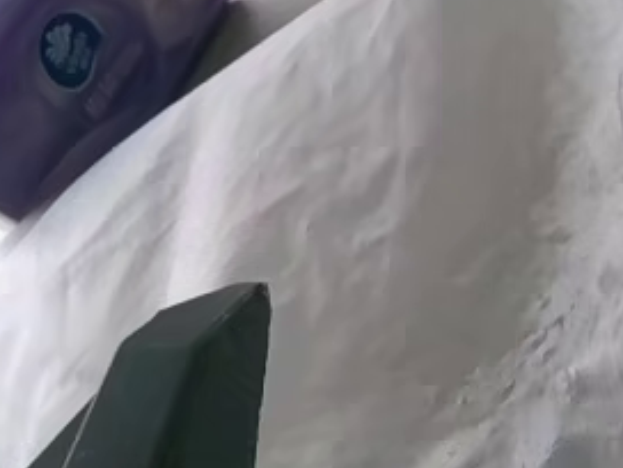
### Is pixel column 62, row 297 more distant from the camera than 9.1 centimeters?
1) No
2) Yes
2) Yes

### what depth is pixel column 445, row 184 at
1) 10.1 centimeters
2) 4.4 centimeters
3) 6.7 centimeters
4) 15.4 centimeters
4) 15.4 centimeters

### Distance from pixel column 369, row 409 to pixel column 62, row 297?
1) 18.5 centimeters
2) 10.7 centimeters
2) 10.7 centimeters

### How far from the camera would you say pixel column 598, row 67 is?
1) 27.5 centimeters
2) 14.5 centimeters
2) 14.5 centimeters

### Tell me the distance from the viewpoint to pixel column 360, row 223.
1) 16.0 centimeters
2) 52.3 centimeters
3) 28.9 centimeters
1) 16.0 centimeters

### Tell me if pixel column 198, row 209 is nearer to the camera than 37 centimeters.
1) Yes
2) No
1) Yes

